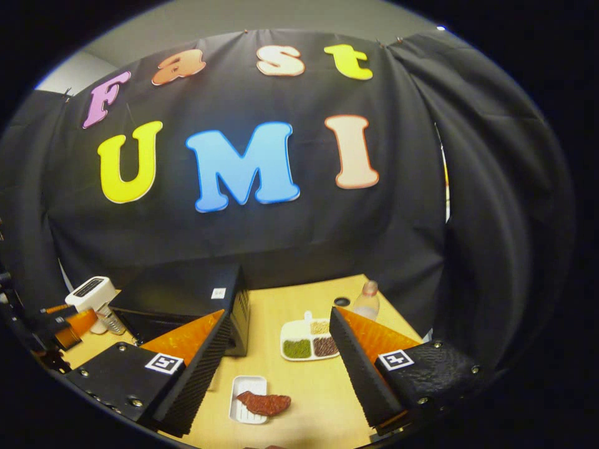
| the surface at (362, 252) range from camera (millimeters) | 706 |
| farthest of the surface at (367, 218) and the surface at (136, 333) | surface at (367, 218) |
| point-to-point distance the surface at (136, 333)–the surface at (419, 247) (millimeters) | 1011 |
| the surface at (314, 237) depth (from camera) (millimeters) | 664 |
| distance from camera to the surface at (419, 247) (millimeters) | 703 |
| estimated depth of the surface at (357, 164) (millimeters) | 639 |
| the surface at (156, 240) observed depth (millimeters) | 554 |
